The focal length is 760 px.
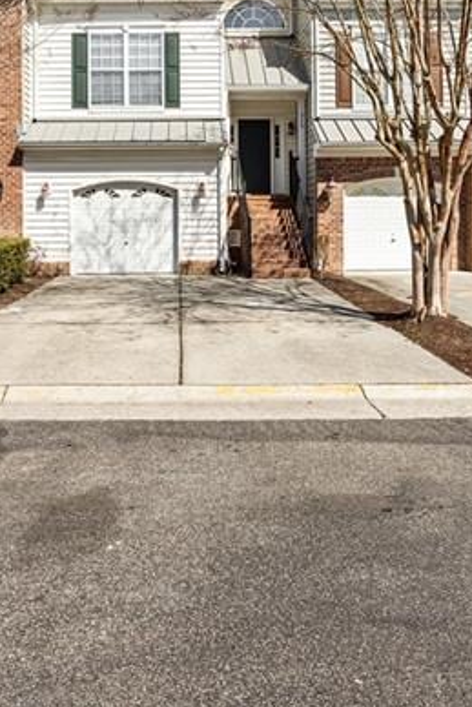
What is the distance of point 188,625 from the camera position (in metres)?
3.43

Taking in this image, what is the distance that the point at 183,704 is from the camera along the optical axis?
293cm

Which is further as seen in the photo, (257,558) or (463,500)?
(463,500)

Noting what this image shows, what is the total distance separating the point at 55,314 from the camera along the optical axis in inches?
478

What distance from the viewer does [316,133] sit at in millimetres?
17936

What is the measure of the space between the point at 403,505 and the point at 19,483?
2.43m

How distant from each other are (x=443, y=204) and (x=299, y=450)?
6.06 m

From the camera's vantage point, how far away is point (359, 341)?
1018 centimetres

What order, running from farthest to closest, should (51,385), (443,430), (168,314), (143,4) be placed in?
1. (143,4)
2. (168,314)
3. (51,385)
4. (443,430)

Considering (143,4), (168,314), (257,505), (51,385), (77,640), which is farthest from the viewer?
(143,4)

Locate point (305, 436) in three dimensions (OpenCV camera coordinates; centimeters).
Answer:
(54, 63, 631)

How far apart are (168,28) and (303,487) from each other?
14644 millimetres

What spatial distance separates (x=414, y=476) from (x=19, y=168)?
14076 millimetres

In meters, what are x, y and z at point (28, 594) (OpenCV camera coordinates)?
(-0.97, 1.09, 3.67)

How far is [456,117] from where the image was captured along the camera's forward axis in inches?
401

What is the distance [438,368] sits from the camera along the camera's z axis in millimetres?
8770

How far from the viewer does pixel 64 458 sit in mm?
5633

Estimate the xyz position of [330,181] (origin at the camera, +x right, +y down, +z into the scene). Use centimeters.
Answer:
(229, -418, 1812)

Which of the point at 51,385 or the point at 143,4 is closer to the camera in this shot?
the point at 51,385

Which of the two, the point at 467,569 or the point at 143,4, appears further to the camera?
the point at 143,4

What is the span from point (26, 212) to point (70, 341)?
27.5ft

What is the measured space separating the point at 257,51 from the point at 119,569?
18.3 meters

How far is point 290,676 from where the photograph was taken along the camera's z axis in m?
3.10
